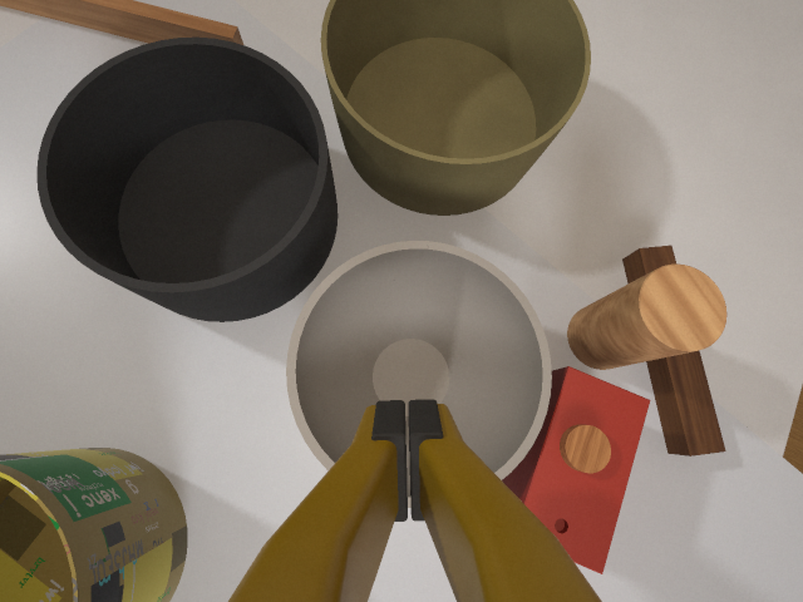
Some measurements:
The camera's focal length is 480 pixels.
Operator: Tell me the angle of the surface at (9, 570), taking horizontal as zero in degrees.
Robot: about 0°
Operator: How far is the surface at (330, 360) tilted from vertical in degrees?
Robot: about 33°
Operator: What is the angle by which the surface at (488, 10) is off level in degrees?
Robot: about 85°
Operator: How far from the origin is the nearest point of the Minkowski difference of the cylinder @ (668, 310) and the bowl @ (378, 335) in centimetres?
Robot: about 3.4 centimeters
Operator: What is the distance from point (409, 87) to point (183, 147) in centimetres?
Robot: about 13.5 centimeters
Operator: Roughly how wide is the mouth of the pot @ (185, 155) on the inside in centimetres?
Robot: about 11.4 centimeters
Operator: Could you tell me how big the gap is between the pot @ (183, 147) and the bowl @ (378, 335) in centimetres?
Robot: about 2.0 centimeters
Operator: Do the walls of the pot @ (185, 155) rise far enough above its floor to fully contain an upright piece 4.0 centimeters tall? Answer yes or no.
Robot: yes
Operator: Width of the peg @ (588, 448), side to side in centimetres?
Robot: about 1.8 centimeters
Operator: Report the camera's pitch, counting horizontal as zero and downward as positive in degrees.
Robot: about 76°
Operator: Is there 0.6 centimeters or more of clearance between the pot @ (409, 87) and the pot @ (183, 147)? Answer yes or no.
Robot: yes
